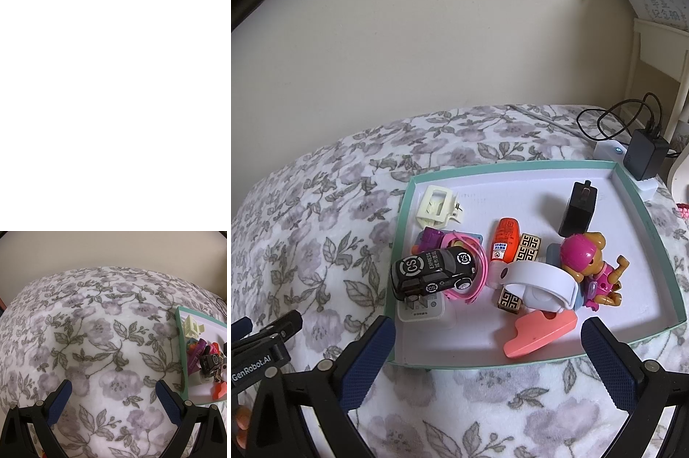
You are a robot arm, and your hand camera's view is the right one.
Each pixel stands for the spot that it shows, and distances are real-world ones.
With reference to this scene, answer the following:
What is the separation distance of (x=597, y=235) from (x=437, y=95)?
0.486 m

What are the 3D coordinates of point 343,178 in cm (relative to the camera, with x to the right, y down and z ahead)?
(-22.9, -10.0, 38.9)

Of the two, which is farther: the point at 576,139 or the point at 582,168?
the point at 576,139

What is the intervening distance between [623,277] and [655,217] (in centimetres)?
12.4

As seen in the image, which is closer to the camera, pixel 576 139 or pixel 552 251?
pixel 552 251

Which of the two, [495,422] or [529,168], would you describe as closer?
[495,422]

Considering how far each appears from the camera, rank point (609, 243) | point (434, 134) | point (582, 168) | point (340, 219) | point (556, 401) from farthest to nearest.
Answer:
point (434, 134)
point (340, 219)
point (582, 168)
point (609, 243)
point (556, 401)

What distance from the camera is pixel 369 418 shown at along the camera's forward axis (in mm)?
155

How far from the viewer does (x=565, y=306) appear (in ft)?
0.511

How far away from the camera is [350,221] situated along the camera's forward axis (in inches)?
12.72

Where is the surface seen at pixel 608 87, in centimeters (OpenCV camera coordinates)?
(36.2, -38.3, 40.0)

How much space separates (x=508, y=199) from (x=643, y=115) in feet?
1.582

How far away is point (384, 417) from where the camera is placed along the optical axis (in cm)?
15.6

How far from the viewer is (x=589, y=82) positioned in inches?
15.95

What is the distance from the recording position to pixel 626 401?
0.044 metres

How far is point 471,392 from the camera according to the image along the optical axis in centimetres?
16.2

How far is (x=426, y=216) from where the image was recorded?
0.251 meters

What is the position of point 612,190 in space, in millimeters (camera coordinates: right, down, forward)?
(211, -60, 261)

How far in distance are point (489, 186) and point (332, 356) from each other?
297mm

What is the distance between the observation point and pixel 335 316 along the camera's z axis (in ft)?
0.765

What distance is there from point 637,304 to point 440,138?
40.7 cm

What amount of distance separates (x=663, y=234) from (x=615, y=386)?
0.265 meters

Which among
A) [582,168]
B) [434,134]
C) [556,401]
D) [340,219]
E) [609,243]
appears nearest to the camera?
[556,401]
